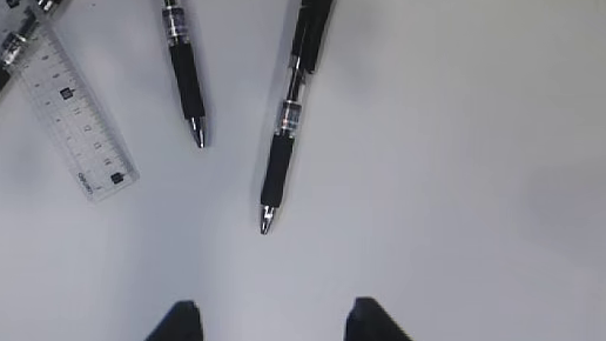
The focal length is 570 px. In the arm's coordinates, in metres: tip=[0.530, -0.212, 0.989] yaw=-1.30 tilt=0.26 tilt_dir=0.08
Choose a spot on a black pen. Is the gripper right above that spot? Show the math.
Black pen: at (316, 5)
Spot straight below the gripper: (245, 180)
Error right in the image ≈ 0.038 m
Error up in the image ≈ 0.091 m
Image right, in the arm's axes = (cos(yaw), sin(yaw)) = (cos(-1.30), sin(-1.30)) = (0.267, -0.964)
Image up, in the arm's axes = (-sin(yaw), cos(yaw)) = (0.964, 0.267)
Move = error right · image right + error up · image up = 0.038 · (0.267, -0.964) + 0.091 · (0.964, 0.267) = (0.098, -0.012) m
Target = tip + move = (0.530, -0.212) + (0.098, -0.012) = (0.628, -0.224) m
Length of the move = √(0.098² + (-0.012)²) = 0.099 m
Lined up (within 0.02 m)? 0.099 ≥ 0.02, so no
